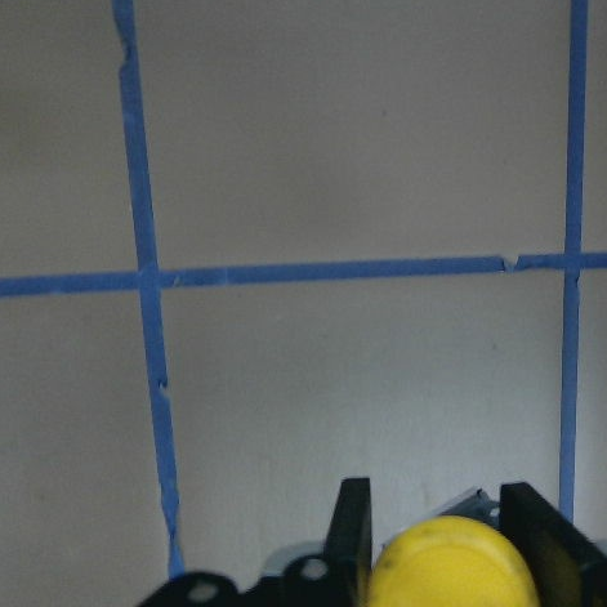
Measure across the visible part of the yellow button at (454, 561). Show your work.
Actual size ≈ 3.2 cm
Opposite edges: (378, 561), (523, 561)
Size in the image = 523 − 378 = 145 px
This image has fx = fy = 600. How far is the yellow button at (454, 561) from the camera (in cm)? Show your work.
Distance from the camera = focal length × actual size ÷ size in the image = 600 × 3.2 ÷ 145 = 13.2 cm
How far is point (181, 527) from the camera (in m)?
0.341
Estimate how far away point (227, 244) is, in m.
0.320
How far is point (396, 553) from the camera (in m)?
0.130
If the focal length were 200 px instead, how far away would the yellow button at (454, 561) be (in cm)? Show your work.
Distance from the camera = focal length × actual size ÷ size in the image = 200 × 3.2 ÷ 145 = 4.4 cm
